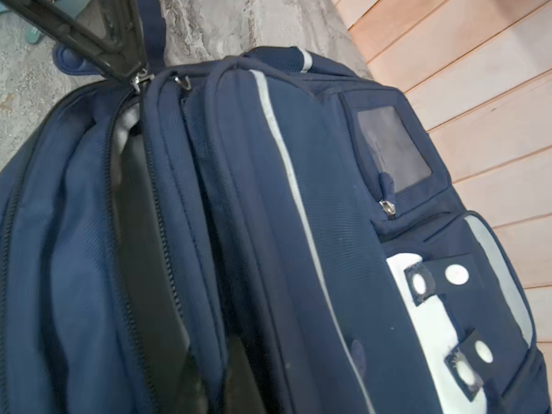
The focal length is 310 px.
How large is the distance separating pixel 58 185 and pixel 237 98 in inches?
3.06

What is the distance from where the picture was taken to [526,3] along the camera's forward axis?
41.4 cm

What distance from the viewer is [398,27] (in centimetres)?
49.9

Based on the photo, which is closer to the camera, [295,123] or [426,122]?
[295,123]

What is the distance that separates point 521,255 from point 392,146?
11.09 inches

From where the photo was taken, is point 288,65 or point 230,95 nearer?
point 230,95

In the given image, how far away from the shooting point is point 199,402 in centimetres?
7.1

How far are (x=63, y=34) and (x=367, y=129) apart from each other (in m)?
0.266

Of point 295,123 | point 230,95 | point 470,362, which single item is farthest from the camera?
point 470,362

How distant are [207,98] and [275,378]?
0.090 m

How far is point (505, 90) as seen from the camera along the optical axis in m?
0.448

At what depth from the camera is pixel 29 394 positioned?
0.287ft

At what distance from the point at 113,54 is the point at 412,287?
0.816ft

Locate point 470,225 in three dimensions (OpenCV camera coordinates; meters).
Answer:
(0.171, 0.013, 0.331)

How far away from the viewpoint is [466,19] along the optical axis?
1.478 feet

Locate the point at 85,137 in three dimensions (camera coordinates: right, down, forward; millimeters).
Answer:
(-78, -26, 113)

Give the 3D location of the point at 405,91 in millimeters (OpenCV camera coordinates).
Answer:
(194, -171, 518)

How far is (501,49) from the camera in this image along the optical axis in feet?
1.440

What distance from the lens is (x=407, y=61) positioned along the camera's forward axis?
1.654ft

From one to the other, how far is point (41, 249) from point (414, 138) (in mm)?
342

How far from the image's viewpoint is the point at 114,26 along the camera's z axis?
109 millimetres

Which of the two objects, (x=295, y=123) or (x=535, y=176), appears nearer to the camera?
(x=295, y=123)

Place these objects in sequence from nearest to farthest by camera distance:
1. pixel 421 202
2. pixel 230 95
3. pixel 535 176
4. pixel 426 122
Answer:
pixel 230 95 < pixel 421 202 < pixel 535 176 < pixel 426 122
